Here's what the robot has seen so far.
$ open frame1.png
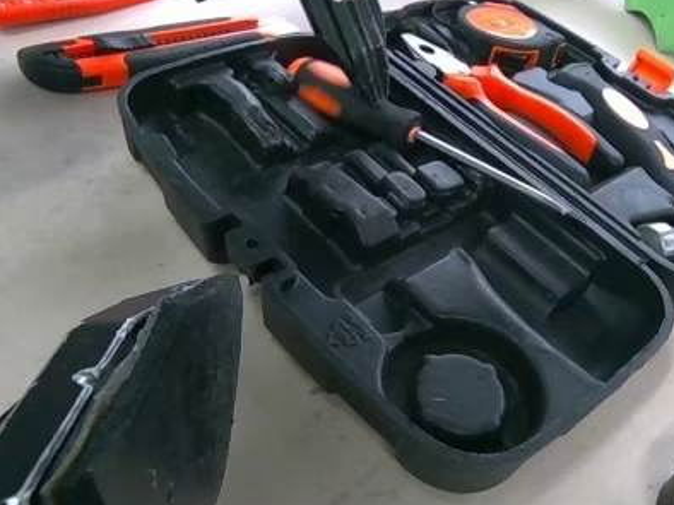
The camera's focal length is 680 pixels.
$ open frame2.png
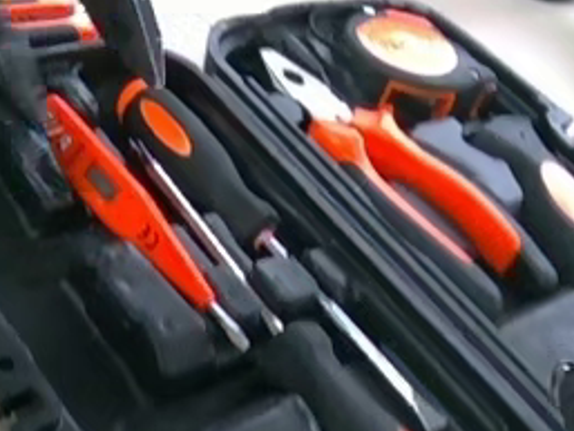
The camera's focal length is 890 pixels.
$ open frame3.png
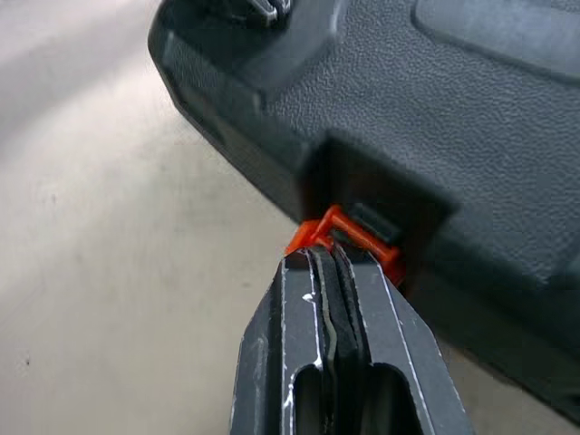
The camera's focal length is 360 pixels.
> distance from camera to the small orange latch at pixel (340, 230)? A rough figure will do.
about 4 inches
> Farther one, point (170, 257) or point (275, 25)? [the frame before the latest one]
point (275, 25)
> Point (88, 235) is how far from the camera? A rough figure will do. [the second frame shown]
about 12 inches
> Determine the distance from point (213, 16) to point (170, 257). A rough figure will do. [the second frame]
about 7 inches
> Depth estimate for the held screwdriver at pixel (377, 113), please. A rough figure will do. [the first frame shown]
about 13 inches
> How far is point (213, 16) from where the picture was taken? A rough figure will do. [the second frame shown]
about 17 inches
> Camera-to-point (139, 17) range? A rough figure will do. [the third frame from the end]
about 16 inches
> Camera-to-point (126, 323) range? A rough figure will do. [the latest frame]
about 6 inches
